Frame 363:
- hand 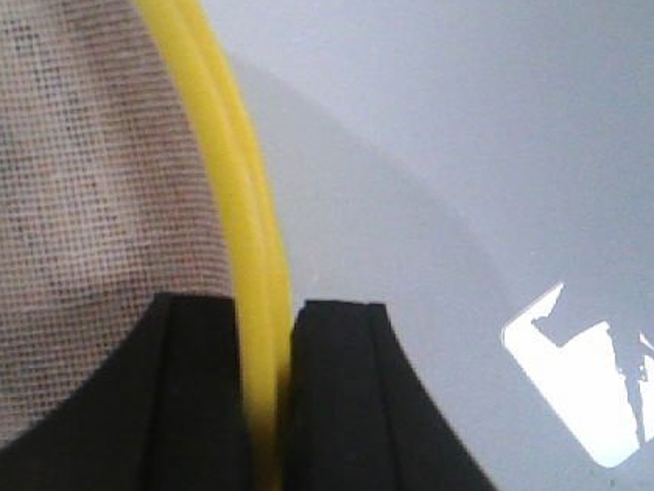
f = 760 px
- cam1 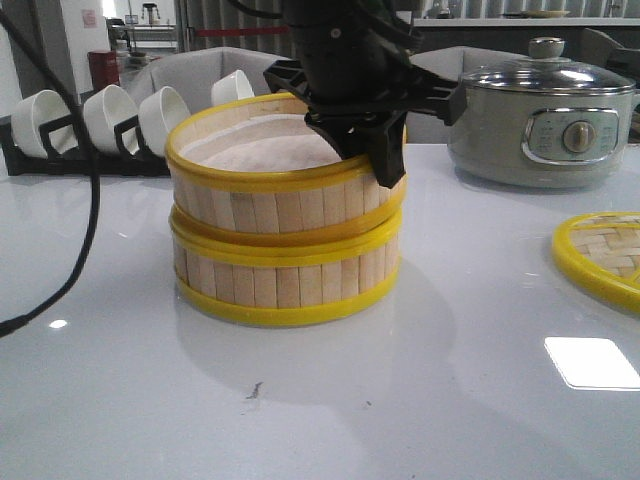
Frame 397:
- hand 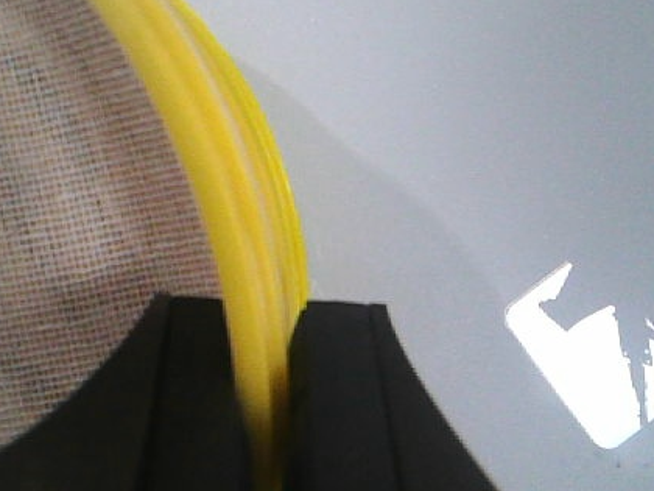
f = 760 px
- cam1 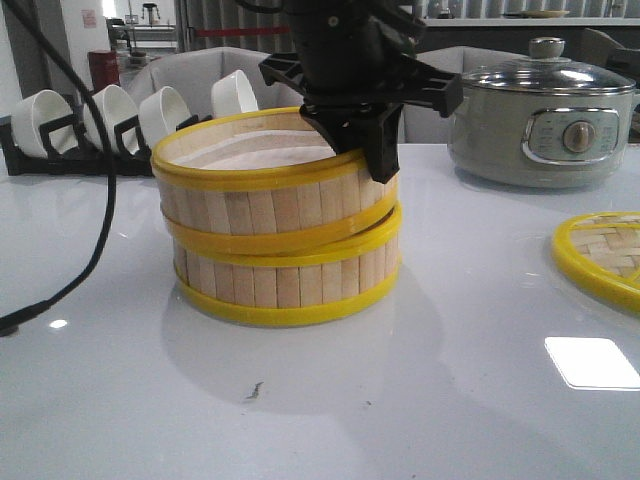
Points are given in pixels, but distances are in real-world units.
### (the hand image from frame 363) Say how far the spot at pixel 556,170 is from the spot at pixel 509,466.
about 92 mm

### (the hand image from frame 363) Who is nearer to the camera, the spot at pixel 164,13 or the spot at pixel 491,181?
the spot at pixel 164,13

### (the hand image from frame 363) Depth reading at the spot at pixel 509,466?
about 243 mm

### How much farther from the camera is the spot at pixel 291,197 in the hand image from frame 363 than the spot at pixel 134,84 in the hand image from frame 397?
106 mm

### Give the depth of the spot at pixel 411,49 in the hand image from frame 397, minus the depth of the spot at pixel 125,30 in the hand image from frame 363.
113 mm

